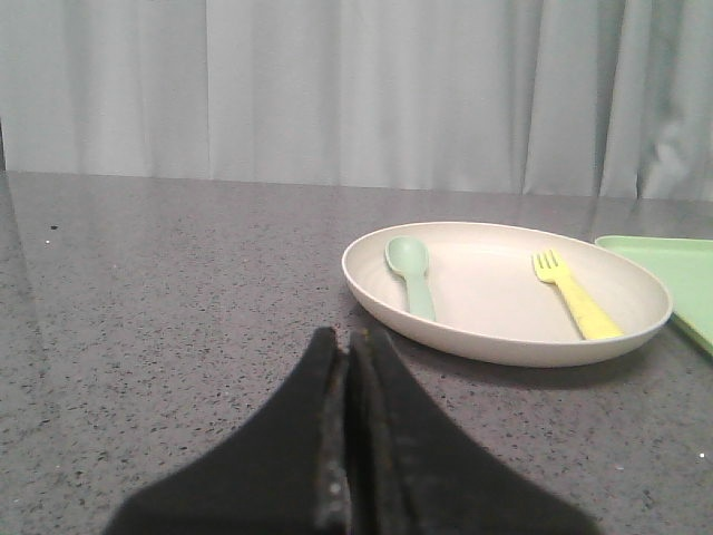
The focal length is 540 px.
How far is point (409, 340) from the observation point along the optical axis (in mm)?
351

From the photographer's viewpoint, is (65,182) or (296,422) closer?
(296,422)

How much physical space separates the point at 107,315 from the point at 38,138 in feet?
1.690

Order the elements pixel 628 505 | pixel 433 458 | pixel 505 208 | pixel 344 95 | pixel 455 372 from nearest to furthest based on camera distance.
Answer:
pixel 433 458, pixel 628 505, pixel 455 372, pixel 505 208, pixel 344 95

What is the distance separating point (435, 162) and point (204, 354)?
514mm

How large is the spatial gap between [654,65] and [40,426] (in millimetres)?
784

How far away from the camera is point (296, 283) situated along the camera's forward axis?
43.2cm

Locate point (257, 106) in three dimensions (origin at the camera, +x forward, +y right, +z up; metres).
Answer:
(0.737, -0.134, 0.183)

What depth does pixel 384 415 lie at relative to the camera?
0.083 m

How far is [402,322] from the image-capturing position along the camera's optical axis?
32.4 centimetres

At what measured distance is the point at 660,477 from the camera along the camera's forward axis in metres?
0.241

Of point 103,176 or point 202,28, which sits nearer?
point 202,28

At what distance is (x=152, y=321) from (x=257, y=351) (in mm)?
83

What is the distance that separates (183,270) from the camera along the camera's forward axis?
45.1 cm

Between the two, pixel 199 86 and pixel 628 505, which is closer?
pixel 628 505

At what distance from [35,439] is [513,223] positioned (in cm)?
50.9

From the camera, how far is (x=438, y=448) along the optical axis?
7.4 cm

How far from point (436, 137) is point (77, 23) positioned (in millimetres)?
489

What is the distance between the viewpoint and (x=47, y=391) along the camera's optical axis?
0.934 ft

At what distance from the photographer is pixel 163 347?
331 mm

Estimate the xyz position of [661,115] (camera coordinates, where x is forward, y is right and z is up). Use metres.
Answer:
(0.747, 0.412, 0.173)

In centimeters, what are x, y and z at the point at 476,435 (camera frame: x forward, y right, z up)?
(26.4, 5.7, -9.2)

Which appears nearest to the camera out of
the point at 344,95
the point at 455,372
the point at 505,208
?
the point at 455,372
